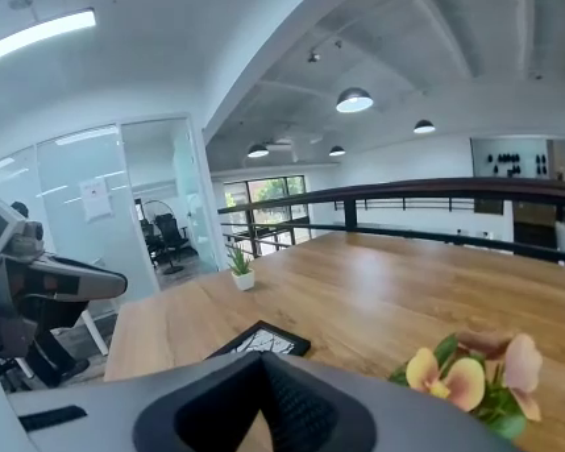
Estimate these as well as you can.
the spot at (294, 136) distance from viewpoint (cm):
547
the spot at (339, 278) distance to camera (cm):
50
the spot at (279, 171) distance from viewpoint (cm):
593
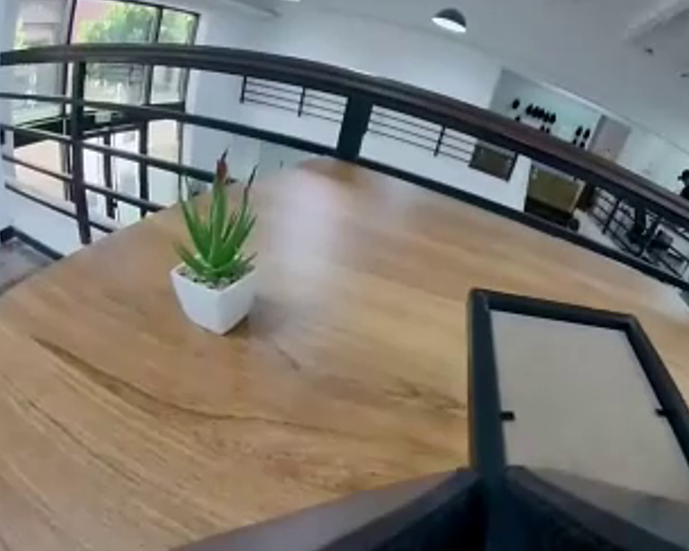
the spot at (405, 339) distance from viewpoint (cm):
31
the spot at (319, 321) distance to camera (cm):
32
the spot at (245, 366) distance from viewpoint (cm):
26
